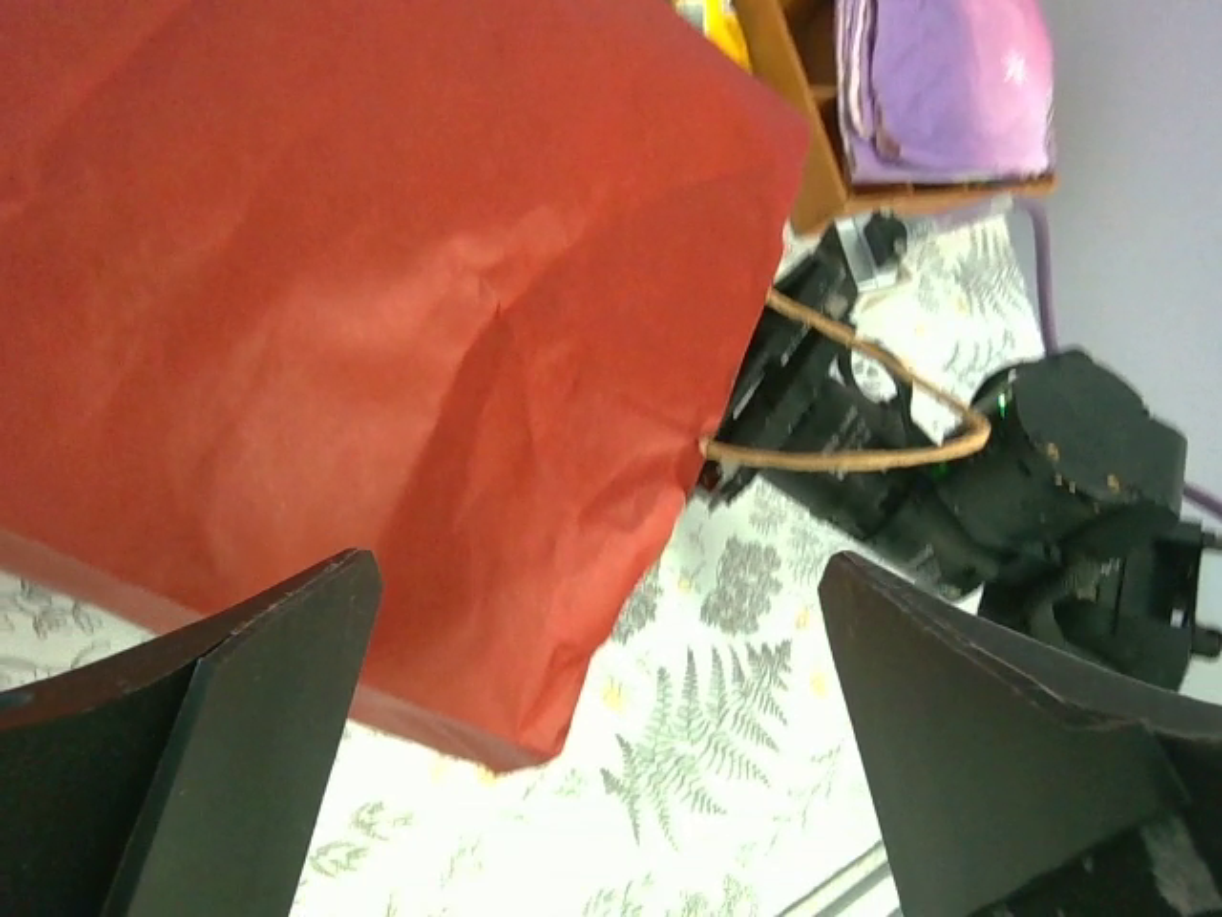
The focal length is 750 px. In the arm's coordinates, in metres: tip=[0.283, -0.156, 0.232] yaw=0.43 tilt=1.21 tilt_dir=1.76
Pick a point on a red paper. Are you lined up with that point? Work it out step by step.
Red paper: at (396, 277)
Where the gripper would land if lowered straight down: (442, 597)
Error right in the picture ≈ -0.023 m
Error up in the picture ≈ 0.096 m
Picture right, in the arm's axes = (cos(yaw), sin(yaw)) = (cos(0.43), sin(0.43)) = (0.909, 0.417)
Picture up, in the arm's axes = (-sin(yaw), cos(yaw)) = (-0.417, 0.909)
Move = error right * picture right + error up * picture up = -0.023 * (0.909, 0.417) + 0.096 * (-0.417, 0.909) = (-0.061, 0.078) m
Target = tip + move = (0.283, -0.156) + (-0.061, 0.078) = (0.222, -0.078) m
Length of the move = sqrt((-0.061)^2 + 0.078^2) = 0.099 m
Lined up (within 0.02 m)? 0.099 >= 0.02, so no
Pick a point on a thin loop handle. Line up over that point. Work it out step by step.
Thin loop handle: at (871, 459)
Where the gripper would land if lowered straight down: (442, 597)
Error right in the picture ≈ 0.164 m
Error up in the picture ≈ 0.061 m
Picture right, in the arm's axes = (cos(yaw), sin(yaw)) = (cos(0.43), sin(0.43)) = (0.909, 0.417)
Picture up, in the arm's axes = (-sin(yaw), cos(yaw)) = (-0.417, 0.909)
Move = error right * picture right + error up * picture up = 0.164 * (0.909, 0.417) + 0.061 * (-0.417, 0.909) = (0.124, 0.124) m
Target = tip + move = (0.283, -0.156) + (0.124, 0.124) = (0.407, -0.032) m
Length of the move = sqrt(0.124^2 + 0.124^2) = 0.175 m
Lined up already (within 0.02 m)? 0.175 >= 0.02, so no
